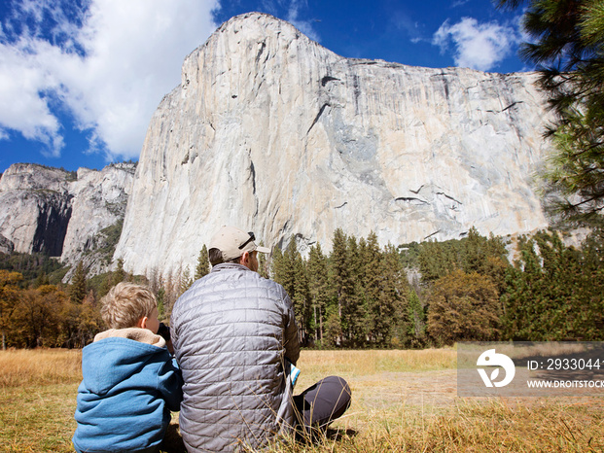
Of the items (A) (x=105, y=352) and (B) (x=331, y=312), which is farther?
(B) (x=331, y=312)

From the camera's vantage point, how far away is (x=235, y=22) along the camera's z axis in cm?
7761

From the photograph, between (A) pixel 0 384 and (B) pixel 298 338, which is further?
(A) pixel 0 384

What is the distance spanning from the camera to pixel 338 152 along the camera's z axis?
257ft

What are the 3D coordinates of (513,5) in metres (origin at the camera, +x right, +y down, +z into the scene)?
(3.51, -3.68, 5.72)

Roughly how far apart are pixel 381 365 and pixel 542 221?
8090 centimetres

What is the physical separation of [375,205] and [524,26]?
73.0 meters

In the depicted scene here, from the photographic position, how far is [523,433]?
8.01 ft

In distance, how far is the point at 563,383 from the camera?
7.82 m

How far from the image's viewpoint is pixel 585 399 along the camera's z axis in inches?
203

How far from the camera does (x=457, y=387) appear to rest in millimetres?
6727

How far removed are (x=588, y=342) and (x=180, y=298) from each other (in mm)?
14024

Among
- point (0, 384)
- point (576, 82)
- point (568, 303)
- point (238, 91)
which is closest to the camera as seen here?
point (576, 82)

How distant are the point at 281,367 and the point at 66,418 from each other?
376 centimetres

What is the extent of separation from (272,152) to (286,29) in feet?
96.0

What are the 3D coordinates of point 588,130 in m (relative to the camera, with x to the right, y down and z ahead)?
(4.00, -1.34, 4.79)

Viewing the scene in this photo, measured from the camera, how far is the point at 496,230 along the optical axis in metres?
76.8

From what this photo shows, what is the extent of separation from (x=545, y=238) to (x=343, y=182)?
60.5m

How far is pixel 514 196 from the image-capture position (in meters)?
77.9

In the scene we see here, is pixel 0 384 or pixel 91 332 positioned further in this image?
pixel 91 332

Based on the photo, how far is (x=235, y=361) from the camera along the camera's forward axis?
205cm

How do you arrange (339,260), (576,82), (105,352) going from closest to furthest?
(105,352) → (576,82) → (339,260)

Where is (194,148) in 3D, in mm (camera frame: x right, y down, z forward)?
(-24519, -17816, 78536)
